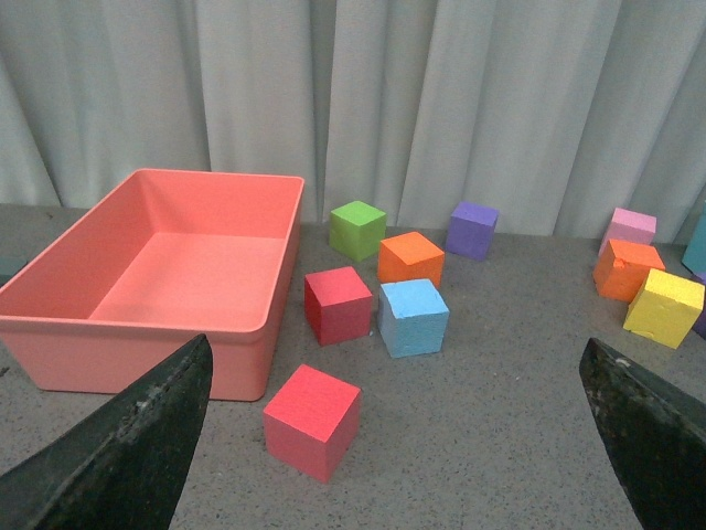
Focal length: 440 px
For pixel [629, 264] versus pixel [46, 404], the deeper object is pixel [629, 264].
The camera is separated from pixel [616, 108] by 645 millimetres.
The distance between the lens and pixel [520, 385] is 467 millimetres.
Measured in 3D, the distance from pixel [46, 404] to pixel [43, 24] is 535 millimetres.
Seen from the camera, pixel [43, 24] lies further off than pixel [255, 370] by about 214 millimetres.
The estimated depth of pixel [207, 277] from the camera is 596 millimetres.
